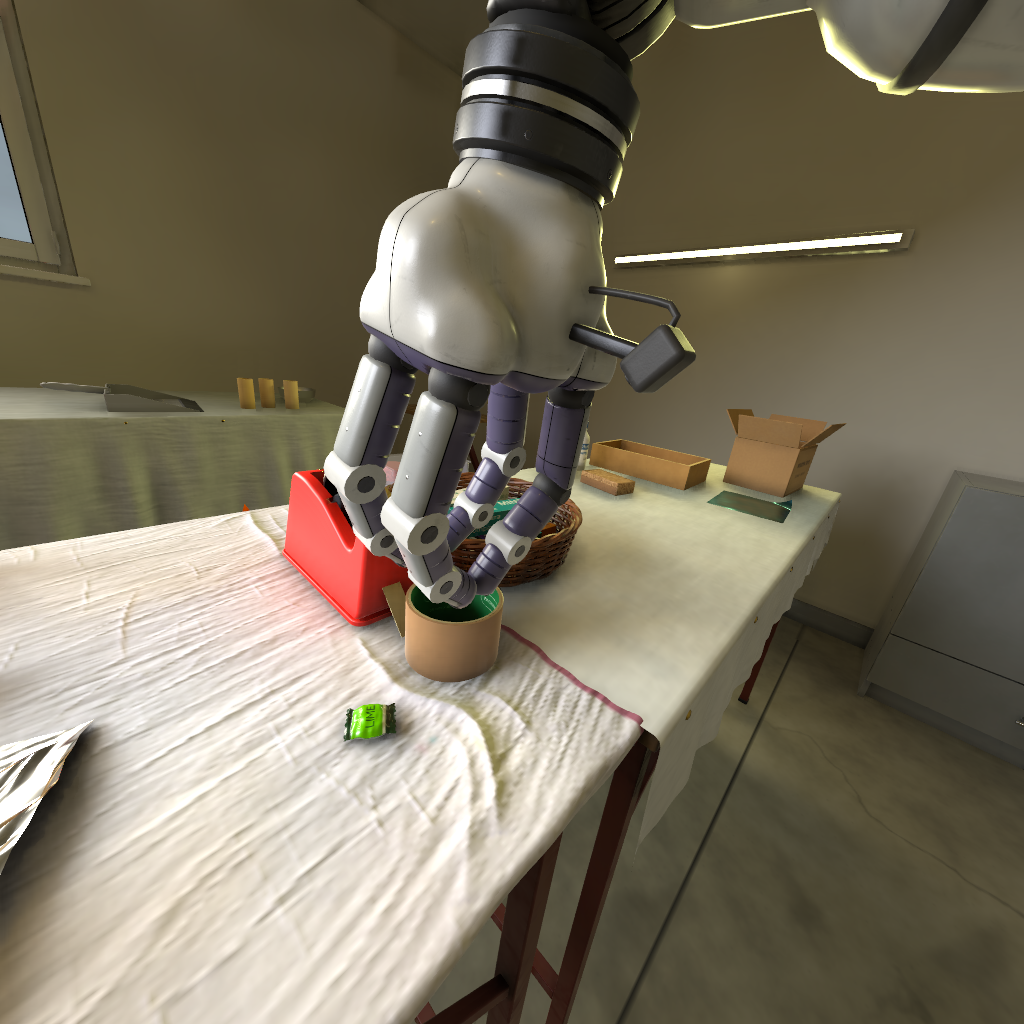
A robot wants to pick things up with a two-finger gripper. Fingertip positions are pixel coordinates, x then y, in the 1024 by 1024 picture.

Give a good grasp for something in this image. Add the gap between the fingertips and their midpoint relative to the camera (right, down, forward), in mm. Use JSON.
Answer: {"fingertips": [[335, 731], [404, 720]], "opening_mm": 46, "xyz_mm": [-99, 150, 284]}

